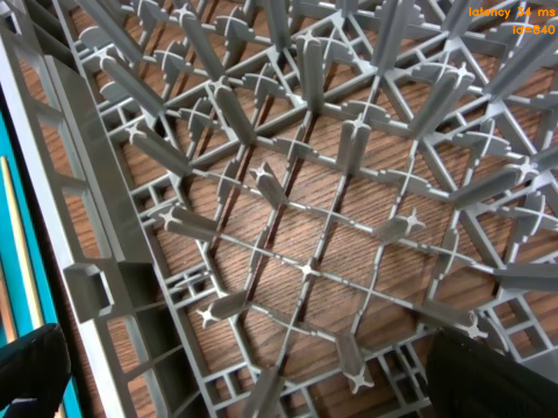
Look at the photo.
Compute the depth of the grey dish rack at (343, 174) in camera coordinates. 10.2 in
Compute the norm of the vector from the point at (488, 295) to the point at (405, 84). 6.0 in
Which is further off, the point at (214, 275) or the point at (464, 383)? The point at (214, 275)
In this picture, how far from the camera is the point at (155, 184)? 10.8 in
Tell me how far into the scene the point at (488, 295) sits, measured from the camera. 9.8 in
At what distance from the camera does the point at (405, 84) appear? 10.9 in
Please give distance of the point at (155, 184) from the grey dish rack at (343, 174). 5.3 in
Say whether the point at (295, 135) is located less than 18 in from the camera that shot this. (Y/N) Y
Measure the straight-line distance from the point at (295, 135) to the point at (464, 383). 7.6 in
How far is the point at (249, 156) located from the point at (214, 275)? 3.6 in
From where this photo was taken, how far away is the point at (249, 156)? 11.1 in
